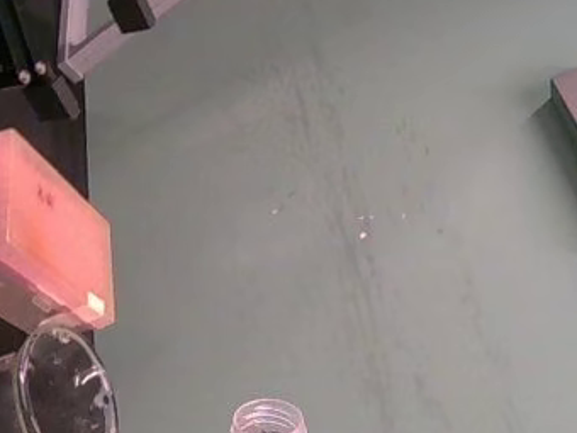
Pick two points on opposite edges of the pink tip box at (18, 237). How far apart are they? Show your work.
True size ≈ 12.1 cm
Edge pixels: (16, 131), (21, 328)
Size in the image = √((21 - 16)² + (328 - 131)²) = 197 px
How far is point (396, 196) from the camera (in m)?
0.867
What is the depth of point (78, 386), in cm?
19.6
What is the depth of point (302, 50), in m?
1.030
